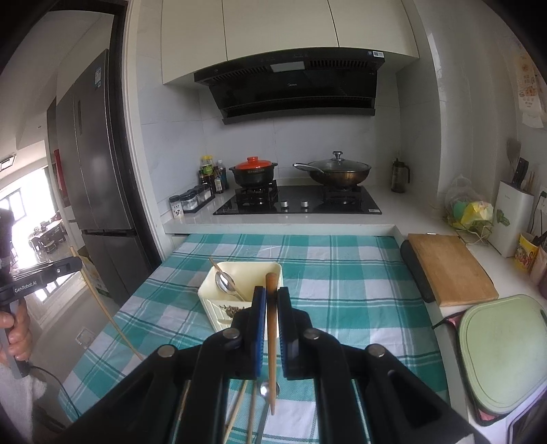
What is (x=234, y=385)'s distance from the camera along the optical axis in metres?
0.325

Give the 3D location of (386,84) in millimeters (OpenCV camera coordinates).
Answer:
(693, -903, 861)

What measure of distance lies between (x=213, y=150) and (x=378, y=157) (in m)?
1.070

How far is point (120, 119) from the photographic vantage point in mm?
644

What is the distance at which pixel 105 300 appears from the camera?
1.596 metres

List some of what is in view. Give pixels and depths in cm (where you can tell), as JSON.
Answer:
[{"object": "green board", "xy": [503, 345]}, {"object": "cream utensil box", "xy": [246, 271], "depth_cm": 48.6}, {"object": "wok", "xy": [337, 172], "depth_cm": 82.6}, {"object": "hob", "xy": [297, 202], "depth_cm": 97.4}, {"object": "spoon", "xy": [266, 389]}, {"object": "red-lidded pot", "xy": [254, 170], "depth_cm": 97.2}]

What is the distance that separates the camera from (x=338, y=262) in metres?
0.637

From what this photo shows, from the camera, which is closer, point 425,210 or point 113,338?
point 113,338

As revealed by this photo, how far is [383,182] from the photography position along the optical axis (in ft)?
3.780

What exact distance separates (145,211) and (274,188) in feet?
2.201

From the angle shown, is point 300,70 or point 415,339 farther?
point 300,70

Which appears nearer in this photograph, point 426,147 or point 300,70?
point 426,147

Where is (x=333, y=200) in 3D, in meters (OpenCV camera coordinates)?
(0.299, -0.169, 0.945)

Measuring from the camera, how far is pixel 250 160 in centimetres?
101.3

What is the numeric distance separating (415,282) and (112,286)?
194.8cm

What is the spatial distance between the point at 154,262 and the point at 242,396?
0.920 metres

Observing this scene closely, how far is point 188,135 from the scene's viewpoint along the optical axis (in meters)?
1.097

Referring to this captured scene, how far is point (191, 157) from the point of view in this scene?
1.156 metres
